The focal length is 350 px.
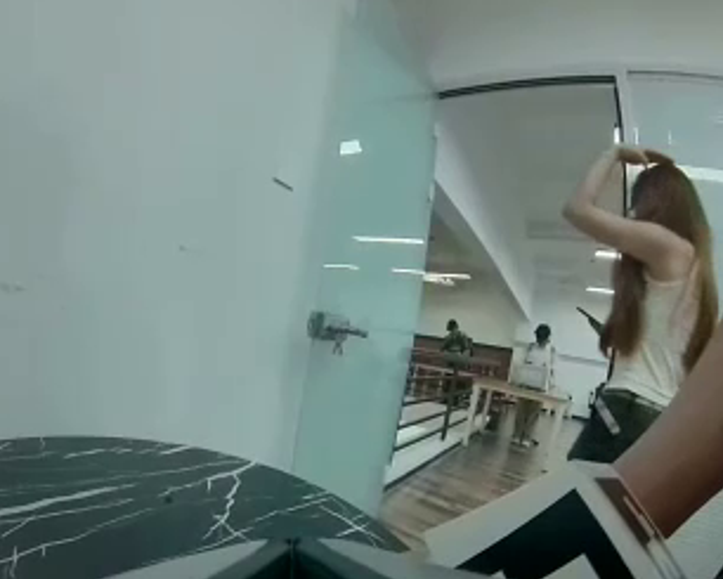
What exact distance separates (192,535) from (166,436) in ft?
1.482

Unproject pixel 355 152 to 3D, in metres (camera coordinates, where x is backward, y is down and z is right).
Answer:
(-1.335, -0.508, -0.013)

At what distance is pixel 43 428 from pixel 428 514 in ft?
7.261

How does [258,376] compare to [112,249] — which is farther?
[258,376]

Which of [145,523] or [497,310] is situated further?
[497,310]

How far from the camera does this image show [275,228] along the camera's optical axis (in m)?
1.016

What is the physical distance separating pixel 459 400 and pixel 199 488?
3.766 m

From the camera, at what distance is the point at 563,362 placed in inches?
154.48

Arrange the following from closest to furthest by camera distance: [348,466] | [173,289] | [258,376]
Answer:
1. [173,289]
2. [258,376]
3. [348,466]

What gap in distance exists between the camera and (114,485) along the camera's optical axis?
0.390m

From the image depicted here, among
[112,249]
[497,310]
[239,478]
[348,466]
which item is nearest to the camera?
[239,478]

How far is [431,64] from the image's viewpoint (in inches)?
75.79

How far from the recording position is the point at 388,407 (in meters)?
1.615

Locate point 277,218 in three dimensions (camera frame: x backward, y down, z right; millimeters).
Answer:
(-1021, -209, -235)

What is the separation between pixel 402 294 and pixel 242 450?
3.362 feet

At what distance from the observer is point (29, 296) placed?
48.1 centimetres

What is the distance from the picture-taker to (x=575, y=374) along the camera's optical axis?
384.4 cm

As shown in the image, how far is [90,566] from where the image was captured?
8.75 inches

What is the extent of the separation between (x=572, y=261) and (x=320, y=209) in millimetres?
3794

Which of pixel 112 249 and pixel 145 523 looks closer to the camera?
pixel 145 523

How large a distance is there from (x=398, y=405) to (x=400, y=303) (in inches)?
19.55

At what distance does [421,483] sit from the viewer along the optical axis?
8.061ft

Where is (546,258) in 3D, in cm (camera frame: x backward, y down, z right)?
(-408.3, -40.4, 212.7)
